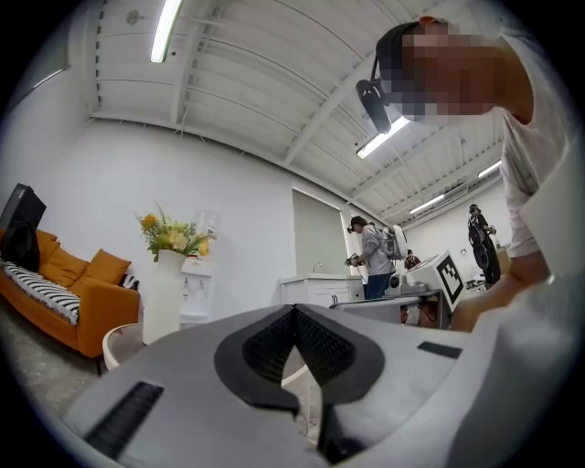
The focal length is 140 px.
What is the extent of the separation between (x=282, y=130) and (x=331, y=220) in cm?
196.9

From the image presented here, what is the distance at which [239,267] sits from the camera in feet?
4.62

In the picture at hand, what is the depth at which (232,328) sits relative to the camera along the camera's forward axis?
0.06 meters

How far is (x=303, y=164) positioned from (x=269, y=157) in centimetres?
71.9

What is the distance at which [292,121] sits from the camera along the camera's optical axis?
178.4cm

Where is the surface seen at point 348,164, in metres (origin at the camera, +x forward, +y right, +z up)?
(2.557, 1.148, 1.412)

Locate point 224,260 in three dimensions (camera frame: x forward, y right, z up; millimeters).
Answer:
(1341, -712, -286)

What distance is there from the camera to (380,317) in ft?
0.39

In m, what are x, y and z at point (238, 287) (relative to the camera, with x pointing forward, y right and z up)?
(1.311, -0.560, -0.554)

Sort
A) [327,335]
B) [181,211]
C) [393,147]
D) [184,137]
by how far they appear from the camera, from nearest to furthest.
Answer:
[327,335] < [181,211] < [184,137] < [393,147]

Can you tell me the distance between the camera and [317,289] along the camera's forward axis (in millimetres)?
1252

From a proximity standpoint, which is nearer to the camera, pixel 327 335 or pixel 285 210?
pixel 327 335

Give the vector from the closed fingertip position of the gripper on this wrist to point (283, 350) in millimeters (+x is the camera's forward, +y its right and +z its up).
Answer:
(-30, -14, -29)

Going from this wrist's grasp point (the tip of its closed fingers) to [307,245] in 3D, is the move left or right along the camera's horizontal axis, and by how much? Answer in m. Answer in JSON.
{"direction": "right", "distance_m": 0.228}

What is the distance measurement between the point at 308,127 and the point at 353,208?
2519 mm

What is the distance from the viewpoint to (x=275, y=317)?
3.29 inches

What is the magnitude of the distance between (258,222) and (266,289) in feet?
2.76

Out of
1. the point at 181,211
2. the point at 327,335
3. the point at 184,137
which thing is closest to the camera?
the point at 327,335

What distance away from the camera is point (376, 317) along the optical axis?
11.9 centimetres

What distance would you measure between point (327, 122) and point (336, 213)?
1937 millimetres

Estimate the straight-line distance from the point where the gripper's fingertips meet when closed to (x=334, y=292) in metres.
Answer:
1.43

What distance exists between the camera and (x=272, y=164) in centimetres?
243.6

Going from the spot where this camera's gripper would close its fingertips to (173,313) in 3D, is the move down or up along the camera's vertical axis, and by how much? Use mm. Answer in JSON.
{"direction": "down", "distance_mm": 144}

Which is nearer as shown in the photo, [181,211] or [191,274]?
[191,274]

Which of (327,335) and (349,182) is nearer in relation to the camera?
(327,335)

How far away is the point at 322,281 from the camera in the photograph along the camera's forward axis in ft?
4.30

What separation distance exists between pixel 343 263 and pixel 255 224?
180.7 centimetres
